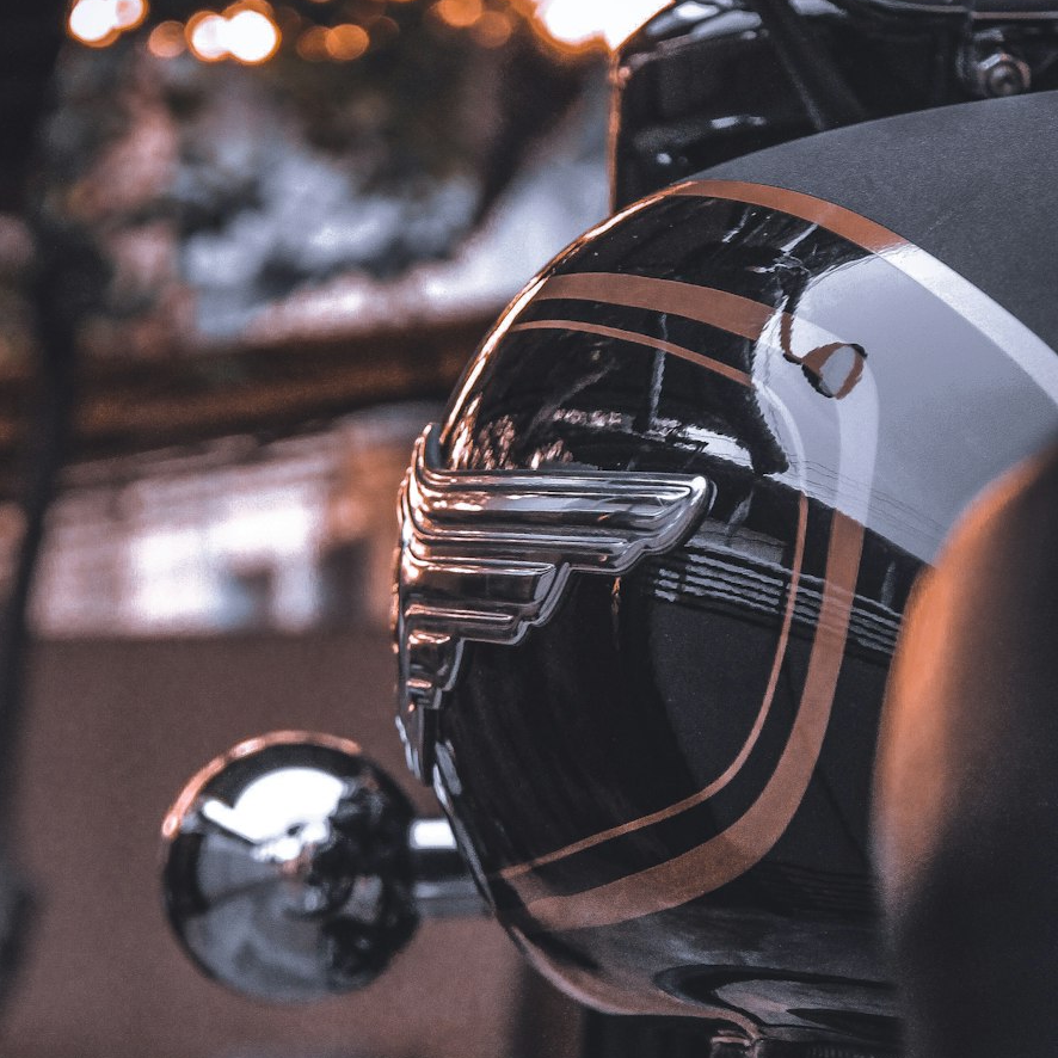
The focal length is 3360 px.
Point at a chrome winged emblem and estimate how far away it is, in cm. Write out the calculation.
Location: (510, 561)
Edges: (400, 634), (701, 477)
Size in pixels = sqrt((701 - 400)^2 + (634 - 477)^2) = 339 px
Real size ≈ 10.1 cm
Depth = focal length * real size / size in pixels = 3360 * 10.1 / 339 = 100.1 cm
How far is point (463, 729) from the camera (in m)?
1.019
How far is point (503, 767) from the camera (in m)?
1.003
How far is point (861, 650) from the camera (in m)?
0.915
